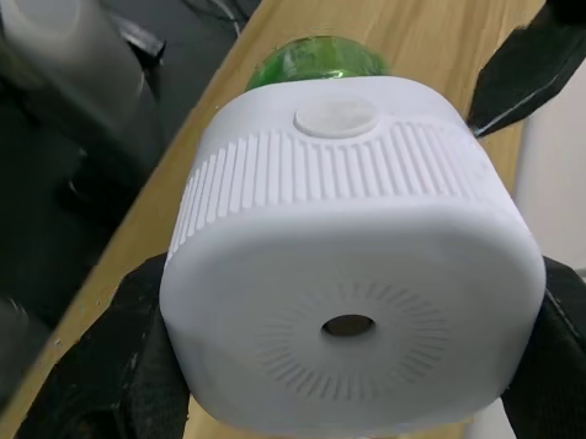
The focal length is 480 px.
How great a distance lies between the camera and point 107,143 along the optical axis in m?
0.463

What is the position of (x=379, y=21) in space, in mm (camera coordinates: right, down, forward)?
(94, -215, 513)

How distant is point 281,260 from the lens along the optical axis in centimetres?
6.5

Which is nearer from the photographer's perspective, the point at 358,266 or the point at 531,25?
the point at 358,266

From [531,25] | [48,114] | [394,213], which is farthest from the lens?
[48,114]

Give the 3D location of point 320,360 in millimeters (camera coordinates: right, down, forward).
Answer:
(5, 23, 80)

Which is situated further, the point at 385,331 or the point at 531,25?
the point at 531,25

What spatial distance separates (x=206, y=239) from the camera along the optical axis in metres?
0.065

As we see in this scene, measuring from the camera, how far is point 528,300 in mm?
70

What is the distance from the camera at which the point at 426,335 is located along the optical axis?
0.076 meters

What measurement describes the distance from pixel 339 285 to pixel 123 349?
0.100 feet

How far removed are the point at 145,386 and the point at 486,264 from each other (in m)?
0.049

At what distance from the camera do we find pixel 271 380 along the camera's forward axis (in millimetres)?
82

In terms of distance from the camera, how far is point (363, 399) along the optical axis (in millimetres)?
86

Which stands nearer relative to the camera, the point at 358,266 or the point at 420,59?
the point at 358,266

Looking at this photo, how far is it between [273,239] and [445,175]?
0.084 ft

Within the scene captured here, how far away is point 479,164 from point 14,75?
0.388 meters

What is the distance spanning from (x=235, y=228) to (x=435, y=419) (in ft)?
0.181

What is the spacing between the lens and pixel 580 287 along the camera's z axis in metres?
0.073

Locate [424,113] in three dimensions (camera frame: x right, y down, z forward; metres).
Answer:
(0.022, -0.017, 0.079)

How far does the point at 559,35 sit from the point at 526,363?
0.395ft

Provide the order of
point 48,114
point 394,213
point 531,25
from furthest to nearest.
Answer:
1. point 48,114
2. point 531,25
3. point 394,213

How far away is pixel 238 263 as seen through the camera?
0.066m
